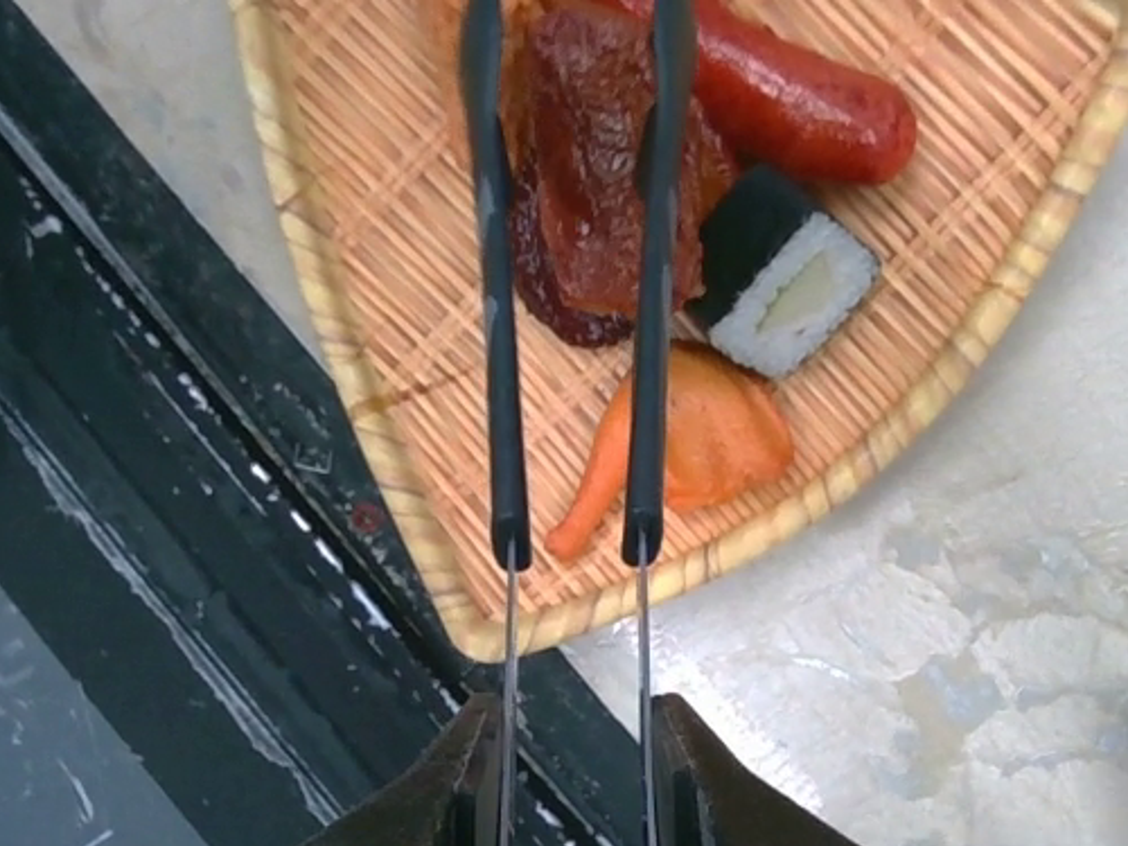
**Relative to the food at x=788, y=269, which way is the wicker tray at x=1020, y=73 in the photo: right or left?**
Right

**Is the food at x=788, y=269 skinnier than 0.03 m? (yes/no)**
No

**In this photo, which way must the wicker tray at x=1020, y=73 travel vertically to reach the food at x=788, y=269: up or down?**
Down

